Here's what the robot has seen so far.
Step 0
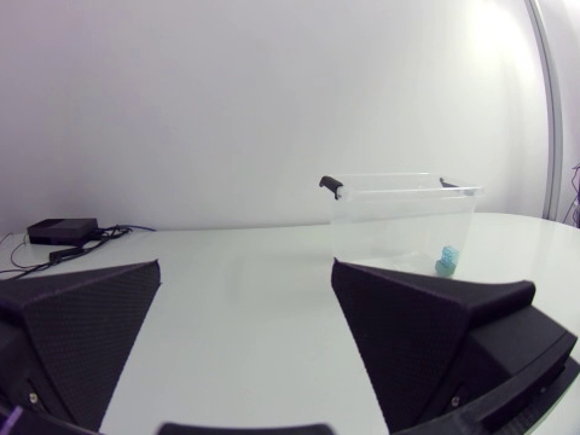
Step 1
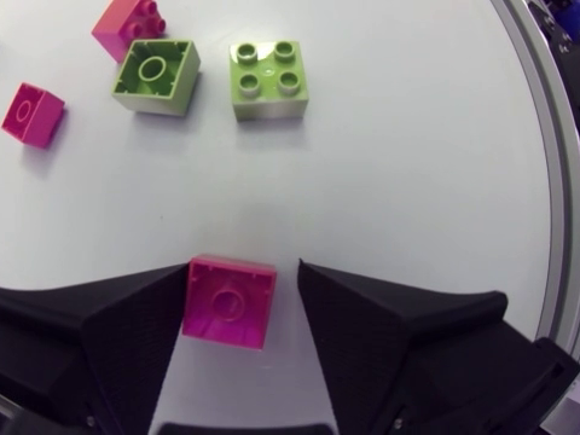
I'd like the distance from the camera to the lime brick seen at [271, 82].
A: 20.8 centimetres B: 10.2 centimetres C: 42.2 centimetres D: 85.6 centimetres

B

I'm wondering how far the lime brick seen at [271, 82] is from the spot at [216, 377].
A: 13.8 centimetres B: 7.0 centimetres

A

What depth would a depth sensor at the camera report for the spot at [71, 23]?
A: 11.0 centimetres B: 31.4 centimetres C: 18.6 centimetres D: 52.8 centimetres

A

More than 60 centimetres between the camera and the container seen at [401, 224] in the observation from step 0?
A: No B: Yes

A

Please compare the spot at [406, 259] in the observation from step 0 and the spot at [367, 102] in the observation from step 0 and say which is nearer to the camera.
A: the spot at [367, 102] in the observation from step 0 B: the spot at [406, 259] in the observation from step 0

B

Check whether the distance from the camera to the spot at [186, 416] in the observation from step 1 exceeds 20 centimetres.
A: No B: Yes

A

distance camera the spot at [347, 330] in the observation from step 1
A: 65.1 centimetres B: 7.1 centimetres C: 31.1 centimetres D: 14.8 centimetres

B

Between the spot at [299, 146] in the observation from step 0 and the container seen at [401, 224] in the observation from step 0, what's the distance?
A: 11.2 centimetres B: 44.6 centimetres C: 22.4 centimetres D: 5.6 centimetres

B

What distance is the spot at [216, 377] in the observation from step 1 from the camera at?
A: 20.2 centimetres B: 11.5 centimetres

B

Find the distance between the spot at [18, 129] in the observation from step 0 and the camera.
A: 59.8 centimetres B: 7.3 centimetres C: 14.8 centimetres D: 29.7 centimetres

A

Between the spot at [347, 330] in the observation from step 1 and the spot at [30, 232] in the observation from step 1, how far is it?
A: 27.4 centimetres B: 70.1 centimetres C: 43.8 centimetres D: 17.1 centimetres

D

